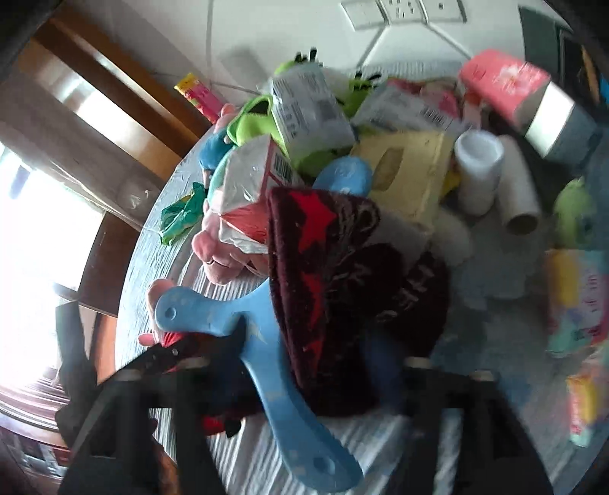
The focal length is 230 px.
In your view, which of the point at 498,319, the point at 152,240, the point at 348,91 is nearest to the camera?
the point at 498,319

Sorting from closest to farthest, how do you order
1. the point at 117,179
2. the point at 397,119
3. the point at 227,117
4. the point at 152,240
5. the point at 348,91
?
the point at 397,119 → the point at 348,91 → the point at 227,117 → the point at 152,240 → the point at 117,179

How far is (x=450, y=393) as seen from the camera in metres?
0.06

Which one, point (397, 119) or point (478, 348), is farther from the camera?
point (397, 119)

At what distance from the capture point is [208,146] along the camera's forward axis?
35.7 cm

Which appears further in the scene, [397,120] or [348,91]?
[348,91]

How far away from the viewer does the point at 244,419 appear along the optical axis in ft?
0.72

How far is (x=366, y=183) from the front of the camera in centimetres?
16.2

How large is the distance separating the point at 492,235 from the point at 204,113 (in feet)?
2.39

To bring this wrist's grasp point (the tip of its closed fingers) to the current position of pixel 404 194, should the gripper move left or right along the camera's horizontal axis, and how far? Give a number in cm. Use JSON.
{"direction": "right", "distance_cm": 7.6}

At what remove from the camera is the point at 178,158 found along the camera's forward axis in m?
0.75

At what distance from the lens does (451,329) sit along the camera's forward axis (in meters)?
0.17

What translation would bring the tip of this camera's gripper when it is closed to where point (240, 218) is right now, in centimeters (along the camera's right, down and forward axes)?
(-5.2, -6.8, 5.2)

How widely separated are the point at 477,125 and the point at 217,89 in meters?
0.74

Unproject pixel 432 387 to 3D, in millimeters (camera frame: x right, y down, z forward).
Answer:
(46, 46, 64)

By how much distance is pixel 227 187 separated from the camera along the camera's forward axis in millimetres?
195

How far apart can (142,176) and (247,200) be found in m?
1.46

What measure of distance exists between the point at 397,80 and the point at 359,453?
0.41 meters

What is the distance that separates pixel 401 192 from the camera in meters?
0.17

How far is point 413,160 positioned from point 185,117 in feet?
2.60

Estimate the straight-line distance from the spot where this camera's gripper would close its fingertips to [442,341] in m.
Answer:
0.13

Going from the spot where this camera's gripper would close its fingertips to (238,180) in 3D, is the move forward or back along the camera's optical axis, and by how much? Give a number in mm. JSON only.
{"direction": "forward", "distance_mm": 61}

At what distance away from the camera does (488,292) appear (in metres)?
0.16

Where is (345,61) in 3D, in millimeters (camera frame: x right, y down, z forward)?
(100, -479, 414)

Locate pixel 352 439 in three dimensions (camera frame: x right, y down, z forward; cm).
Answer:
(4.4, 16.6, 16.3)

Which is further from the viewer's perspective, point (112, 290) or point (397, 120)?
point (112, 290)
